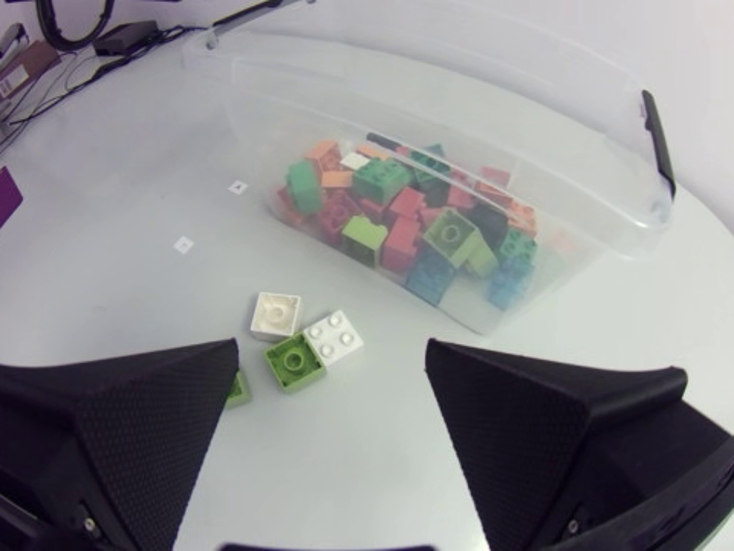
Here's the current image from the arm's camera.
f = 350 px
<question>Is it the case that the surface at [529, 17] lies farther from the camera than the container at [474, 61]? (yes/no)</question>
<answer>yes</answer>
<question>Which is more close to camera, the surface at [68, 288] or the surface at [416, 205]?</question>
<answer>the surface at [416, 205]</answer>
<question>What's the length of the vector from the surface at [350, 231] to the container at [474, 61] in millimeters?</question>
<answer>approx. 175mm</answer>
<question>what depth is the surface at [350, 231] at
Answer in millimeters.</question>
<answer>approx. 253mm</answer>
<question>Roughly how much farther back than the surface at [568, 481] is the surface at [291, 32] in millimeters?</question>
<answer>approx. 182mm</answer>
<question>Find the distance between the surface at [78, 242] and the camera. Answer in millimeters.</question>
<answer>approx. 300mm</answer>
